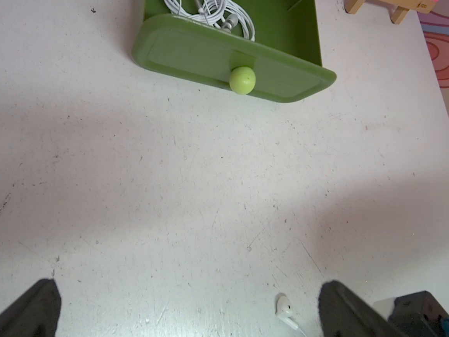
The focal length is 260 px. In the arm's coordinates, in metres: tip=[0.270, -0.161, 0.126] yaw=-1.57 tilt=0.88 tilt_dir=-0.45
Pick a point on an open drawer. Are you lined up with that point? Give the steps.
Open drawer: pixel (184, 52)
Where the gripper would land, going straight down: (122, 264)
Offset right in the picture ≈ 0.027 m
Offset up in the picture ≈ 0.150 m
Picture right, in the arm's axes = (cos(yaw), sin(yaw)) = (cos(-1.57), sin(-1.57)) = (0.001, -1.000)
Picture up, in the arm's axes = (-sin(yaw), cos(yaw)) = (1.000, 0.001)
Move = offset right × picture right + offset up × picture up = 0.027 × (0.001, -1.000) + 0.150 × (1.000, 0.001) = (0.150, -0.027) m
Goal = tip + move = (0.270, -0.161) + (0.150, -0.027) = (0.420, -0.188) m
Distance to move = √(0.150² + (-0.027)²) = 0.152 m
Lined up (within 0.02 m)? 0.152 ≥ 0.02, so no
